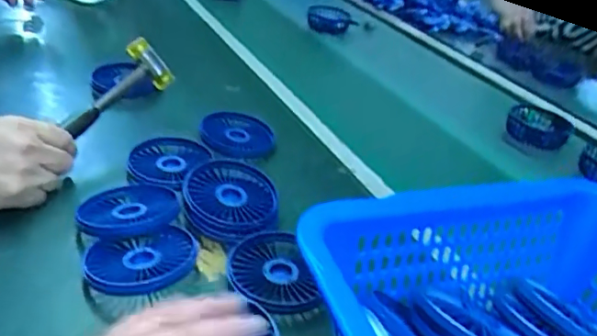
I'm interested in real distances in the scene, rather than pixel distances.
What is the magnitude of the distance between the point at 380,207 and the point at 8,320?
0.895 feet

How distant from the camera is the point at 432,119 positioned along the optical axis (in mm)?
1478

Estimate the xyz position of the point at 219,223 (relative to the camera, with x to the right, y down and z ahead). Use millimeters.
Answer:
(-70, 49, 466)

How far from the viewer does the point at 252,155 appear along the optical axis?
58.5 cm

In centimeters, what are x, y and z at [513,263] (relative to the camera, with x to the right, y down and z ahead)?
(17.6, 7.8, 43.0)

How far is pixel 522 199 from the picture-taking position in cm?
41.4

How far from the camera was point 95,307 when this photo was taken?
39.4 cm

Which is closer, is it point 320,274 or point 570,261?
point 320,274

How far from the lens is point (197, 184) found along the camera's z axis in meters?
0.50

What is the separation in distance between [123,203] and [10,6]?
425 mm

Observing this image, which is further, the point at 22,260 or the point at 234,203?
the point at 234,203

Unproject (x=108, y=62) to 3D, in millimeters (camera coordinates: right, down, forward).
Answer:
(-263, -146, 730)

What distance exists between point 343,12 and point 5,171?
86.8 cm

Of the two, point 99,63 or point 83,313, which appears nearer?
point 83,313

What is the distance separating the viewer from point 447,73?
1.34m

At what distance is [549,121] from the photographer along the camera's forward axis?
811 millimetres

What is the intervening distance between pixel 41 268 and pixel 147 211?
97 mm

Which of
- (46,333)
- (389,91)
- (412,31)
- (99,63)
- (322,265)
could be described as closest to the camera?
(322,265)

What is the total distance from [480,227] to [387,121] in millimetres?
1184

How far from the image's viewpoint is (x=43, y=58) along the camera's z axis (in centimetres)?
72.4

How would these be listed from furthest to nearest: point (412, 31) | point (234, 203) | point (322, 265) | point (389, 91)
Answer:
point (389, 91) → point (412, 31) → point (234, 203) → point (322, 265)

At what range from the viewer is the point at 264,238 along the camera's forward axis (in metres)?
0.47

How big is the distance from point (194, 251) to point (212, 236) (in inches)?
1.29
